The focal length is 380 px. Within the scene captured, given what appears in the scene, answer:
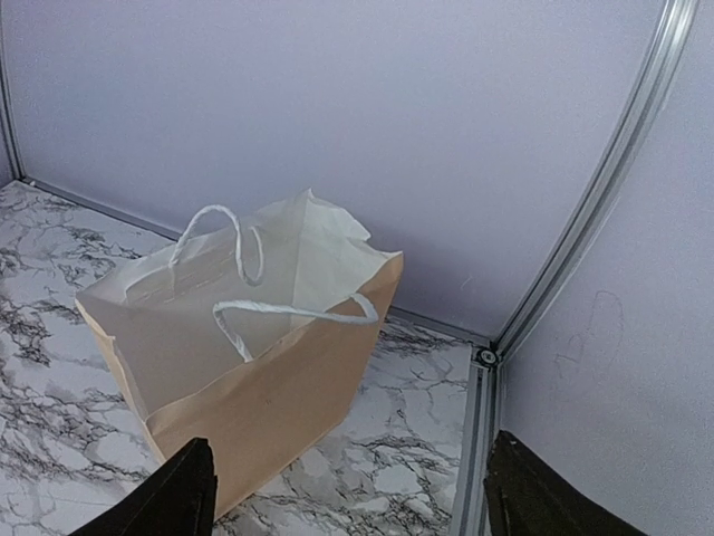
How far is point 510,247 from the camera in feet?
1.707

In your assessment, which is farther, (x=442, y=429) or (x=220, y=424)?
(x=442, y=429)

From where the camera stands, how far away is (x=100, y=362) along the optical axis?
0.436 m

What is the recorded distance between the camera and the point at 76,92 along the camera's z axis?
1.838 feet

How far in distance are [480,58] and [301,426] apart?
1.432 ft

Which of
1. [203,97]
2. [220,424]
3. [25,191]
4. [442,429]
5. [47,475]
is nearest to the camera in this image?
[220,424]

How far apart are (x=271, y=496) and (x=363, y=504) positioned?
0.102 meters

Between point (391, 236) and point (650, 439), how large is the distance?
431 millimetres

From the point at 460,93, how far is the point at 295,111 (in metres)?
0.220

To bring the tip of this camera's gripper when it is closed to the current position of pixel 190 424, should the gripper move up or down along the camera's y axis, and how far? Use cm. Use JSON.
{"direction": "down", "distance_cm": 3.1}

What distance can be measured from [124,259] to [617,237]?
2.433 feet

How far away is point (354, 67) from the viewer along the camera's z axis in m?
0.437

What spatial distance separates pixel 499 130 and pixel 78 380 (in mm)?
630

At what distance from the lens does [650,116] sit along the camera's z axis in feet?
1.099

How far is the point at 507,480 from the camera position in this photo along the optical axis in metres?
0.079

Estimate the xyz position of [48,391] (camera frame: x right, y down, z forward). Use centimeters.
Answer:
(-39.3, 16.5, 38.1)

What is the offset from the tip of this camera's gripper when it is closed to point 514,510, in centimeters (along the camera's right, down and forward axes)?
(4.0, 0.9, -1.8)

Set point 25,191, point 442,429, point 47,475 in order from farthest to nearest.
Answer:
point 25,191, point 442,429, point 47,475

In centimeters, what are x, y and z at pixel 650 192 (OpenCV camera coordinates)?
(33.7, -8.1, 33.0)

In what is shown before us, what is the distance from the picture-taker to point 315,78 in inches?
18.06

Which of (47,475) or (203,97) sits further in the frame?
(203,97)

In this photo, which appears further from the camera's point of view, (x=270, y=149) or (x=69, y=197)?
(x=69, y=197)

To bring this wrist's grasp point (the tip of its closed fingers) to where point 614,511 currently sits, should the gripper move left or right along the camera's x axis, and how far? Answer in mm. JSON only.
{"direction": "right", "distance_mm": 220}

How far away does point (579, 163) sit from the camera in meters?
0.422

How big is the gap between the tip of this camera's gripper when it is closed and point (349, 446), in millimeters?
375

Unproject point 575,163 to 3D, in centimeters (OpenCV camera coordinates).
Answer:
(29.2, -13.1, 42.4)

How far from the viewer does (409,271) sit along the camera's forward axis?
59.2cm
